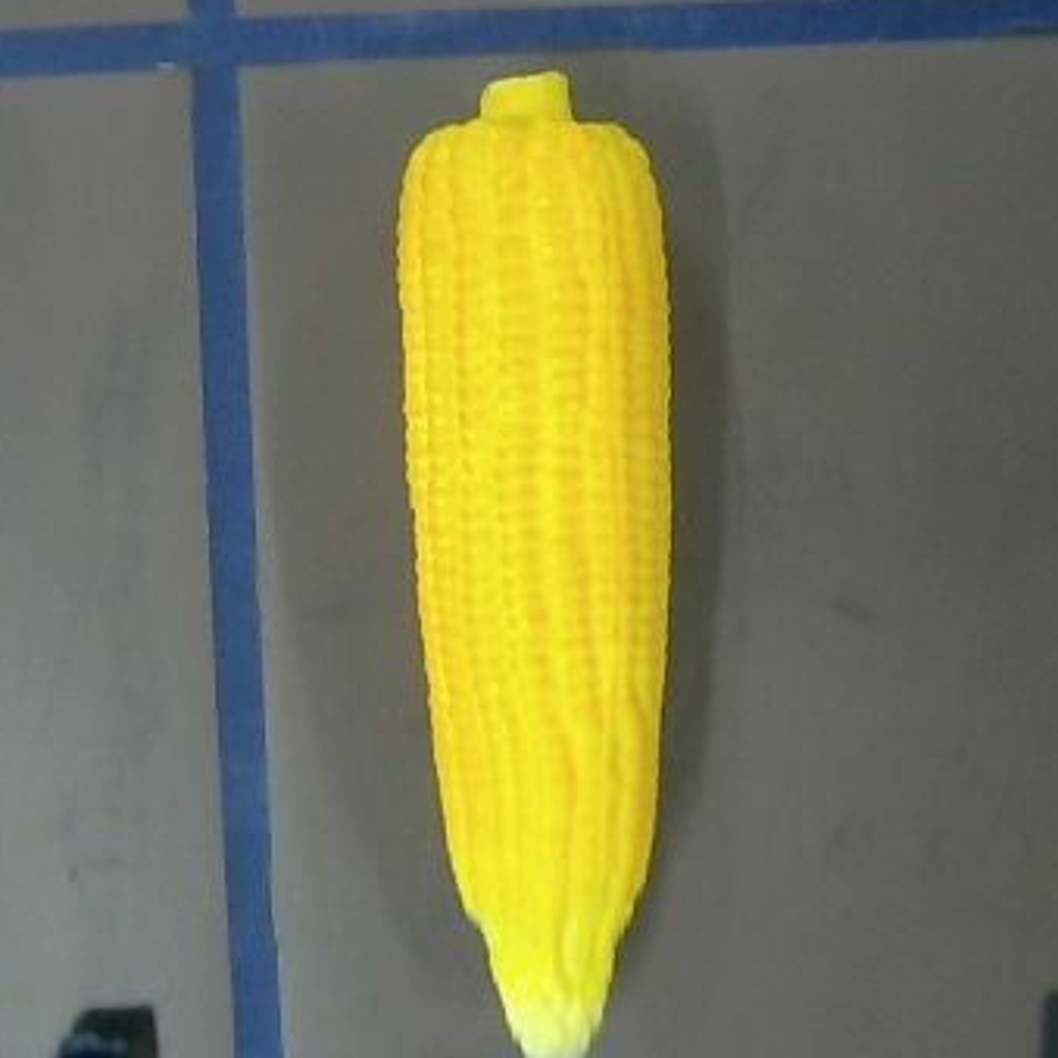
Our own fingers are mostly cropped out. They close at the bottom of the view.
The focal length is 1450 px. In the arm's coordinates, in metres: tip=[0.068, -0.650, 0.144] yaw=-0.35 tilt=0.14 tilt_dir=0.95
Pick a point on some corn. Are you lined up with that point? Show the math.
Corn: pixel (535, 323)
Going straight down, the gripper lands at: (533, 850)
Gap right in the image ≈ 0.001 m
Gap up in the image ≈ 0.095 m
Image right, in the arm's axes = (cos(yaw), sin(yaw)) = (cos(-0.35), sin(-0.35)) = (0.939, -0.343)
Image up, in the arm's axes = (-sin(yaw), cos(yaw)) = (0.343, 0.939)
Move = gap right × image right + gap up × image up = 0.001 × (0.939, -0.343) + 0.095 × (0.343, 0.939) = (0.034, 0.089) m
Goal = tip + move = (0.068, -0.650) + (0.034, 0.089) = (0.102, -0.561) m
Length of the move = √(0.034² + 0.089²) = 0.095 m
Lined up (within 0.02 m)? 0.095 ≥ 0.02, so no
